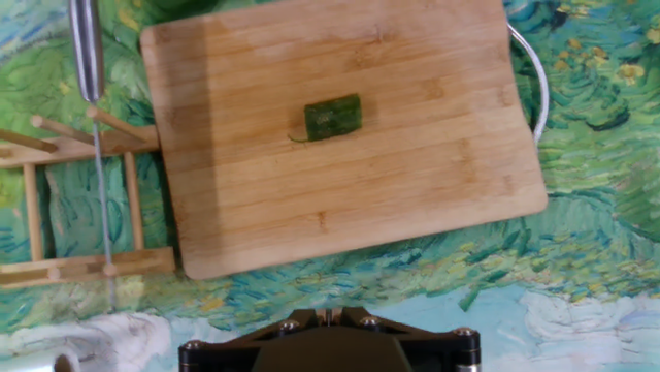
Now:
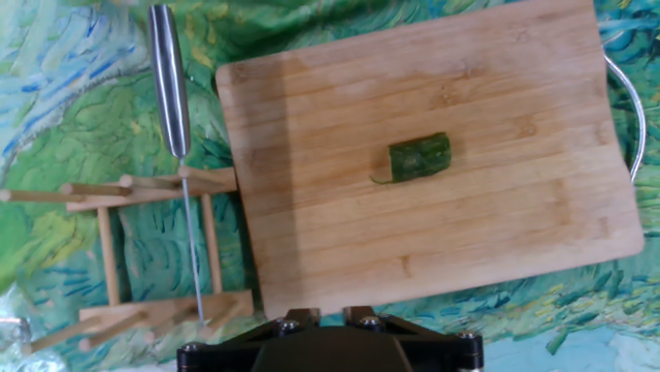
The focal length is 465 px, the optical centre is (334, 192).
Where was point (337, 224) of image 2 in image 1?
[255, 181]
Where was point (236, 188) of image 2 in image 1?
[158, 145]
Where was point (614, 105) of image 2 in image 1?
[518, 71]
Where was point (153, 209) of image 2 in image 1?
[79, 167]
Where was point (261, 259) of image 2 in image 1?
[180, 215]
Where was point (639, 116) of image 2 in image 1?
[541, 80]
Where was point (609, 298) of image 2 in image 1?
[518, 256]
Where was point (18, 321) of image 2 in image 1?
out of view
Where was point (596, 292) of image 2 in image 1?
[505, 250]
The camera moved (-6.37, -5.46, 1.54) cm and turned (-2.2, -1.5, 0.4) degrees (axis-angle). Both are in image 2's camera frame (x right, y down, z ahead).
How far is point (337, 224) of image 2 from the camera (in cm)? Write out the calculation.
Match in image 1: (255, 181)
Lens distortion: small
Without the rotation = (255, 181) rotated by (2.2, 1.5, -0.4) degrees = (267, 164)
Disparity in x = 267 − 337 = -70 px
Pixels from centre = 267 − 334 = -67 px
Depth = (focal length × move right − pixels from centre × move ahead) ÷ disparity = (465 × (-6.37) − (-67) × 1.54) ÷ (-70) = (-2962.05 − (-103.18)) ÷ (-70) = -2858.87 ÷ (-70) = 40.8 cm
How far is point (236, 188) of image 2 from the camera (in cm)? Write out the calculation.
Match in image 1: (158, 145)
Lens distortion: small
Without the rotation = (158, 145) rotated by (2.2, 1.5, -0.4) degrees = (171, 129)
Disparity in x = 171 − 236 = -65 px
Pixels from centre = 171 − 334 = -163 px
Depth = (focal length × move right − pixels from centre × move ahead) ÷ disparity = (465 × (-6.37) − (-163) × 1.54) ÷ (-65) = (-2962.05 − (-251.02)) ÷ (-65) = -2711.03 ÷ (-65) = 41.7 cm
